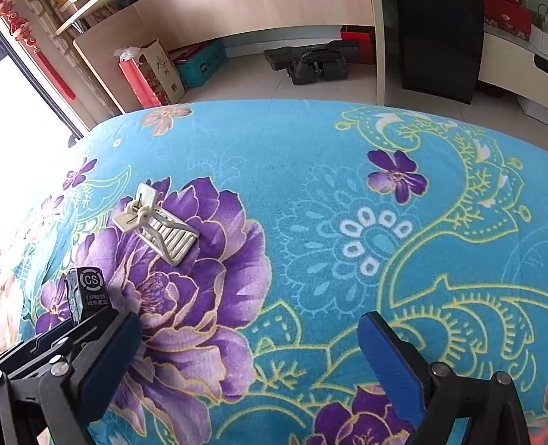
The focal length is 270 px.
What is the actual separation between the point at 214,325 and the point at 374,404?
10.4 cm

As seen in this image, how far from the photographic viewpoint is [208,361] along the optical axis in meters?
0.14

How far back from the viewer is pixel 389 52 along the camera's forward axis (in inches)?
39.76

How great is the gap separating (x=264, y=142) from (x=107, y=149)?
227 mm

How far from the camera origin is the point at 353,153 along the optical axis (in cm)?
18.7

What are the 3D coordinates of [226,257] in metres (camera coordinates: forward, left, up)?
(0.171, 0.031, -0.023)

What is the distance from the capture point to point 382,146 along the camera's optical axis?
184mm

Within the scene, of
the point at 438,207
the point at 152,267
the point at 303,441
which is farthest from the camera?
the point at 152,267

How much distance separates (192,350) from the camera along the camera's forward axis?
143mm

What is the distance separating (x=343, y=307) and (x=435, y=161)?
0.13 meters

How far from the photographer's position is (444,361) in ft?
0.35

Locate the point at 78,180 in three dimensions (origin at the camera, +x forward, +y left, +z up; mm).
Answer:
(275, 255, 61)

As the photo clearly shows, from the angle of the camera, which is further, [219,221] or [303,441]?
[219,221]

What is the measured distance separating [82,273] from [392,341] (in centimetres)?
19.5

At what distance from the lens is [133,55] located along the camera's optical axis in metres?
0.90

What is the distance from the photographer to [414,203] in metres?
0.16

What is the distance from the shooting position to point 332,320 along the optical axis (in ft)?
0.44

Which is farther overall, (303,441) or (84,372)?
(303,441)

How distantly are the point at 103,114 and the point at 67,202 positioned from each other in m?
1.27

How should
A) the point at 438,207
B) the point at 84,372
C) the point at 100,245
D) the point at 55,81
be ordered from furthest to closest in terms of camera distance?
1. the point at 55,81
2. the point at 100,245
3. the point at 438,207
4. the point at 84,372

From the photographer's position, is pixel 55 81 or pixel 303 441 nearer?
pixel 303 441

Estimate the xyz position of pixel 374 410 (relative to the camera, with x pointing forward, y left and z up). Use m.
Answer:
(0.104, -0.055, -0.096)

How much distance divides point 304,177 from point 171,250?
110 millimetres
